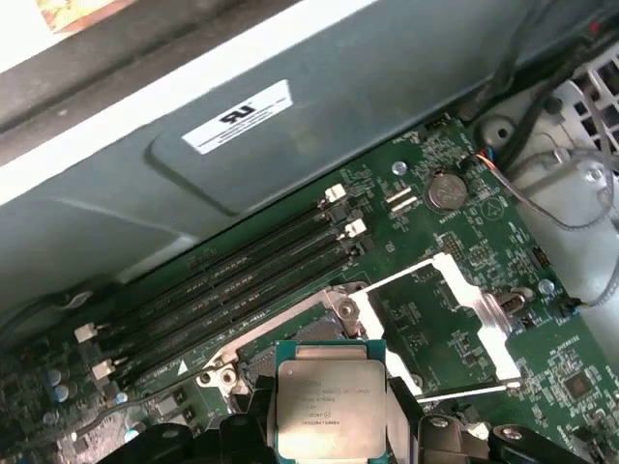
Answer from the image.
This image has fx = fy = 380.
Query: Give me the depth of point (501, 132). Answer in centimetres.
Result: 22.8 centimetres
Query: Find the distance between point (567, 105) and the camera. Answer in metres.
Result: 0.220 metres
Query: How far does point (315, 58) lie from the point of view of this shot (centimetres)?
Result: 9.3 centimetres
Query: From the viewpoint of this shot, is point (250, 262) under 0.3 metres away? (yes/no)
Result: yes
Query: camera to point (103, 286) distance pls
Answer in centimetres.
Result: 19.6 centimetres
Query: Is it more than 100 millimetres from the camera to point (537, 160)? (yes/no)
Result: yes
